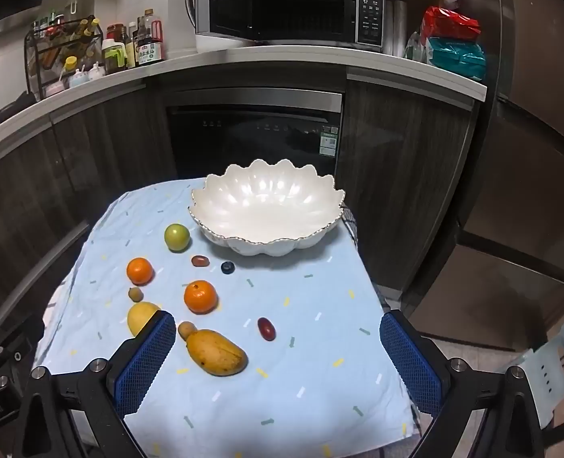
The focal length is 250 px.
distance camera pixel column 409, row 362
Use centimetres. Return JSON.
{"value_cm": 7.5}
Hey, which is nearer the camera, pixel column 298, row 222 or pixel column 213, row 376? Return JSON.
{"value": "pixel column 213, row 376"}
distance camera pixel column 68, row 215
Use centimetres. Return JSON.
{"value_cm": 52.0}
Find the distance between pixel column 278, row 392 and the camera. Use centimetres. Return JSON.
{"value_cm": 24.0}
